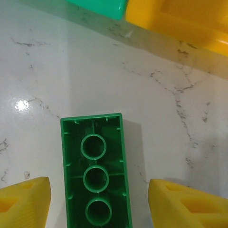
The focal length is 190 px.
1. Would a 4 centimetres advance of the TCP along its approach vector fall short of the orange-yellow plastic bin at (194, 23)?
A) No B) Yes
A) No
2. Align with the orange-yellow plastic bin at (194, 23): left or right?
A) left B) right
B) right
